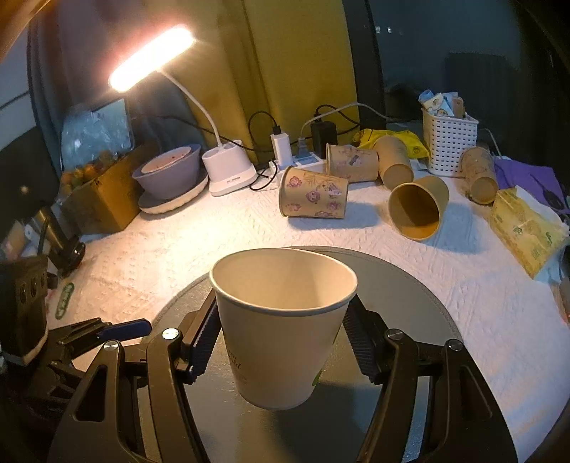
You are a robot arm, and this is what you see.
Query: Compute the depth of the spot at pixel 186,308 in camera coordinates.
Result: 218 millimetres
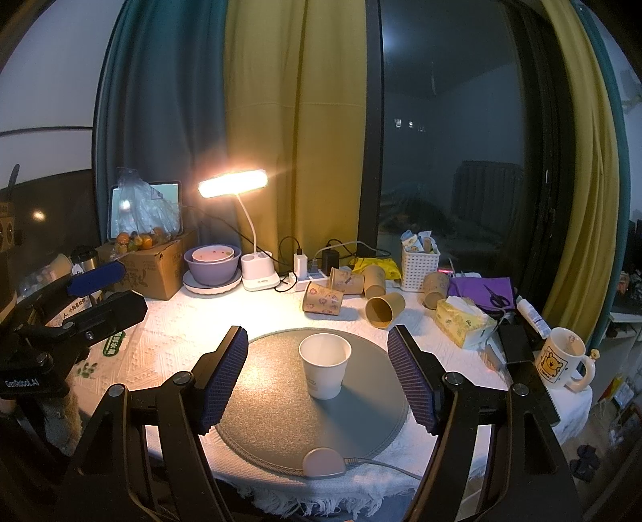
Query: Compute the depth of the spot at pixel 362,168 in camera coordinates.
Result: 612 millimetres
